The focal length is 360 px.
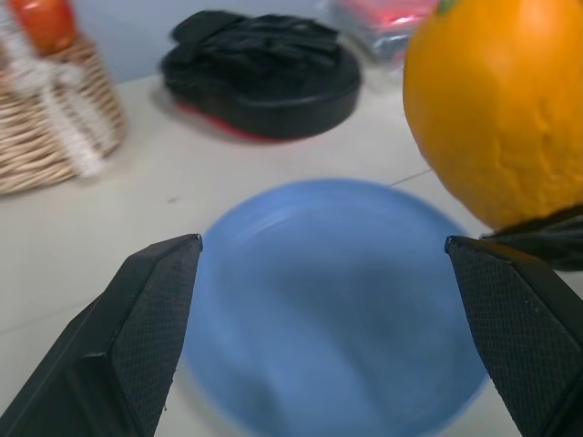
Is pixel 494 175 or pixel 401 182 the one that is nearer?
pixel 494 175

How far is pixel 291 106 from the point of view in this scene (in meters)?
0.364

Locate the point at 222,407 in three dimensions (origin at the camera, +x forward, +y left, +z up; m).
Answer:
(0.177, 0.034, -0.092)

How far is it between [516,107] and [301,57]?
1.073 feet

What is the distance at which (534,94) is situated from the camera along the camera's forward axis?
8.5 cm

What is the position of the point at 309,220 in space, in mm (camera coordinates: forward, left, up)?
(279, -13, 0)

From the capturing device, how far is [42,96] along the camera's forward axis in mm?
308

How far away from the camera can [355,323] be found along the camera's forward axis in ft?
0.692

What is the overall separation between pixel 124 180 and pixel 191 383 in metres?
0.221

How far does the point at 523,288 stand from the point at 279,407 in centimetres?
14.3

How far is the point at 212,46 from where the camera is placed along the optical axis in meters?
0.393

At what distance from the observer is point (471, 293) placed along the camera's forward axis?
8.9cm

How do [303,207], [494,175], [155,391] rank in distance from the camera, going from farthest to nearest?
[303,207] > [494,175] > [155,391]

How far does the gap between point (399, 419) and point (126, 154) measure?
35.1cm

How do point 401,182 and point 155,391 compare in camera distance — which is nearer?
point 155,391

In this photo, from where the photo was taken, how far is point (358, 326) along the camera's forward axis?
20.9 cm

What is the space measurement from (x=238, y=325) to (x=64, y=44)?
31.4 centimetres

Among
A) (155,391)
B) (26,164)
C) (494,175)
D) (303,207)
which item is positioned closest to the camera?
(155,391)

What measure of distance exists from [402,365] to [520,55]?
0.156 metres

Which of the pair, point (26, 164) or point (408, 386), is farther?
point (26, 164)

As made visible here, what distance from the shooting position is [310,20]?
1.437 ft

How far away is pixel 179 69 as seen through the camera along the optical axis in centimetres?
40.6

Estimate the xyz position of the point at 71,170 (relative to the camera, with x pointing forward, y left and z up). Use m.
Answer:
(0.353, 0.217, 0.050)
